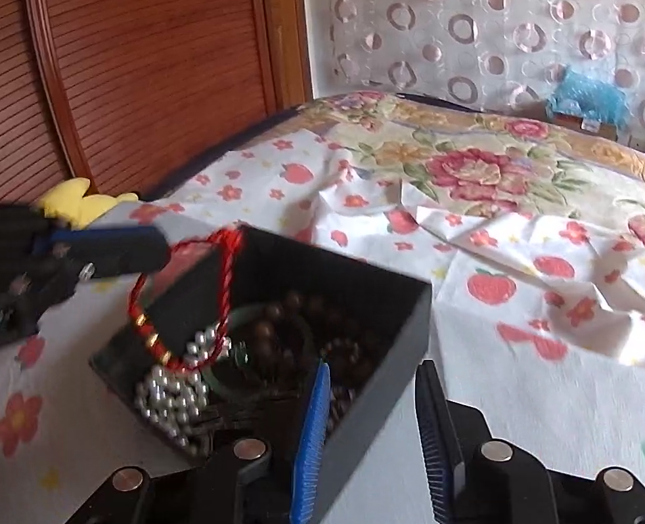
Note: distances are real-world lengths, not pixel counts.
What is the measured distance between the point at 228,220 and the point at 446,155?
0.597m

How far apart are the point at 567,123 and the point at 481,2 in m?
0.689

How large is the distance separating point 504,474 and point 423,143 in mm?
1122

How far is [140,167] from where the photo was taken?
0.956m

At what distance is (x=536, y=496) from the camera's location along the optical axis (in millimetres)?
58

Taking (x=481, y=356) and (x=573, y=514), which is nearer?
(x=573, y=514)

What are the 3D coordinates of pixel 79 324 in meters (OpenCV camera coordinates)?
(-0.201, 0.048, 0.285)

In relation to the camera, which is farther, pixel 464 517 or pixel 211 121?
pixel 211 121

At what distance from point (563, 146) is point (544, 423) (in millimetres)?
1078

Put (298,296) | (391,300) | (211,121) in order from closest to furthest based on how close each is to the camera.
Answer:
(391,300) < (298,296) < (211,121)

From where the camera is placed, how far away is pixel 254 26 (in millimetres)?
1112

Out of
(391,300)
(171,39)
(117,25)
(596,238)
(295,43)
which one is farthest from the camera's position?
(295,43)

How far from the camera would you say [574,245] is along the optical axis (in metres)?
0.669

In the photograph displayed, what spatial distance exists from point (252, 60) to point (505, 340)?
1.213 m

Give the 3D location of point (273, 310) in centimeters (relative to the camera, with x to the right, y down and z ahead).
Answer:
(-3.0, 2.9, 24.3)

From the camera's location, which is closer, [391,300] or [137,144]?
[391,300]

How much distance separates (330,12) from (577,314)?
203.4 cm

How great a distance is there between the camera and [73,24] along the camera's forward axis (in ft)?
2.146

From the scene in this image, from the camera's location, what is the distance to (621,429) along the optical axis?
6.20 inches

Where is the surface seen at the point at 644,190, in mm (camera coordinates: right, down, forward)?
(825, -196, 793)

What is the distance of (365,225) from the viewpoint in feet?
2.474

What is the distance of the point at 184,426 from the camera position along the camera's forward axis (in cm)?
19.6

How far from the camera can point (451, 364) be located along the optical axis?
0.702 ft
